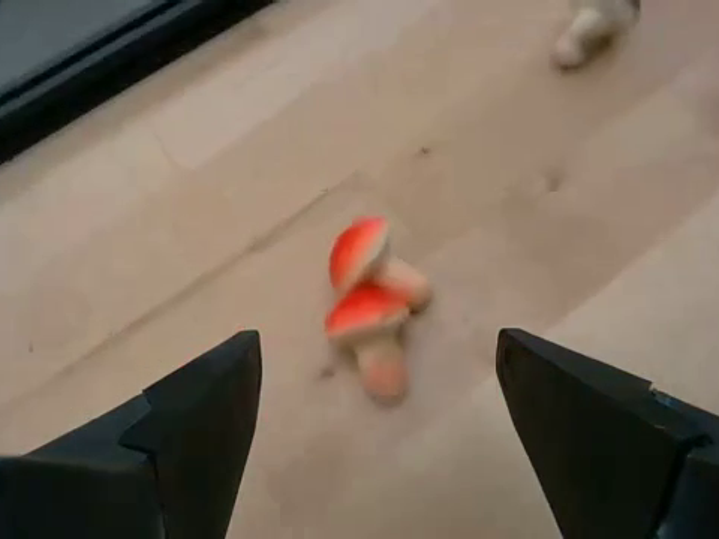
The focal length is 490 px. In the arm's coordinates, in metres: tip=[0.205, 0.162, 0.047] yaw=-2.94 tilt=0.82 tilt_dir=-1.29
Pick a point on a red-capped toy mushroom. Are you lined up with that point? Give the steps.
Red-capped toy mushroom: at (366, 319)
Going straight down, the gripper lands at: (378, 409)
Gap right in the picture ~ -0.002 m
Gap up in the picture ~ 0.024 m
Picture right, in the arm's axes = (cos(yaw), sin(yaw)) = (cos(-2.94), sin(-2.94)) = (-0.980, -0.200)
Picture up, in the arm's axes = (-sin(yaw), cos(yaw)) = (0.200, -0.980)
Move = gap right * picture right + gap up * picture up = -0.002 * (-0.980, -0.200) + 0.024 * (0.200, -0.980) = (0.007, -0.023) m
Goal = tip + move = (0.205, 0.162) + (0.007, -0.023) = (0.212, 0.139) m
Distance to move = sqrt(0.007**2 + (-0.023)**2) = 0.024 m
Lined up (within 0.02 m)? 0.024 >= 0.02, so no
